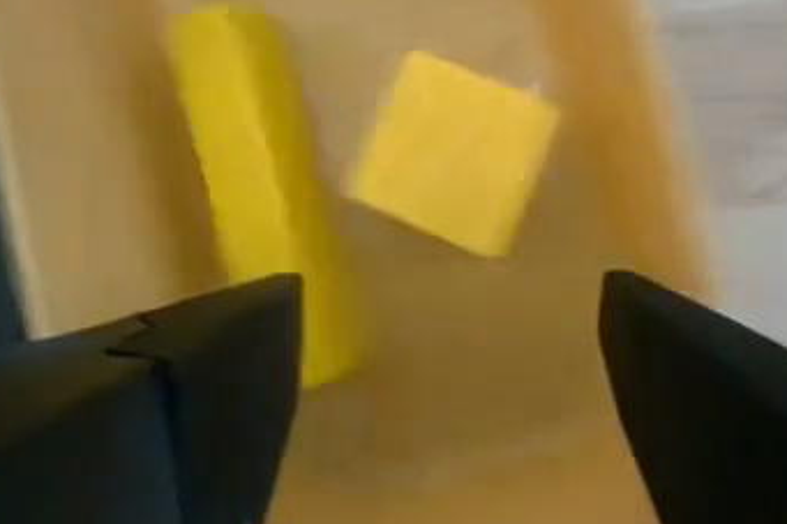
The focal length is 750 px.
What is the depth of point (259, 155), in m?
0.14
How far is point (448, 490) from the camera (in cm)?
16.2
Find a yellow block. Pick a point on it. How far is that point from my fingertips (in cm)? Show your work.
Where the fingertips would meet: pixel (452, 309), depth ≈ 11.0 cm
Yellow block: pixel (451, 162), depth ≈ 13.1 cm
Ahead = object depth - fingertip depth = 13.1 - 11.0 = 2.1 cm
Right of the fingertips ≈ 0.2 cm
Down from the fingertips ≈ -2.2 cm
Total distance = √(ahead² + right² + down²) = √(2.1² + 0.2² + (-2.2)²) = 3.0 cm
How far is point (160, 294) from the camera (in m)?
0.14
